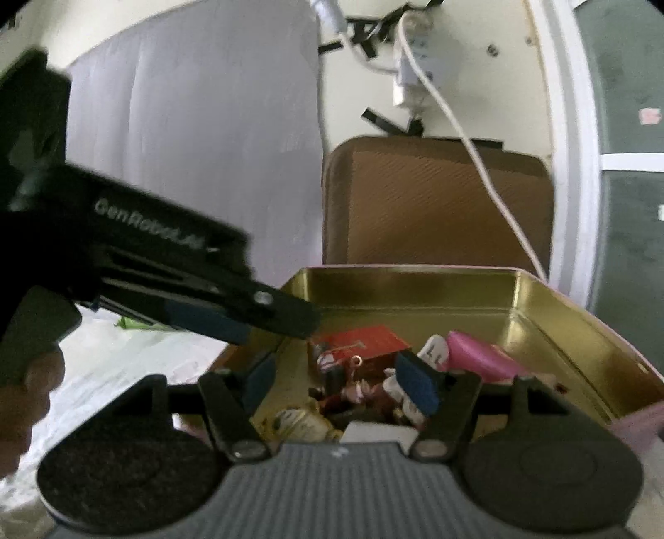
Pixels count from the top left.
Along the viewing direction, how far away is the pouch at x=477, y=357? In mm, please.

206 millimetres.

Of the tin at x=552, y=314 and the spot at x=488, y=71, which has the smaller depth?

The tin at x=552, y=314 is in front.

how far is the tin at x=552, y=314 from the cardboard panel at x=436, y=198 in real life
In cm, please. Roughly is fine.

Looks like 22 centimetres.

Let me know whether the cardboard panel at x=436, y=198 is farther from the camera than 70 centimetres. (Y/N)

N

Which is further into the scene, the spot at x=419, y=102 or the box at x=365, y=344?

The spot at x=419, y=102 is the more distant one.

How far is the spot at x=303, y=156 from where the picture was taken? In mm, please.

I'd estimate 415 millimetres.

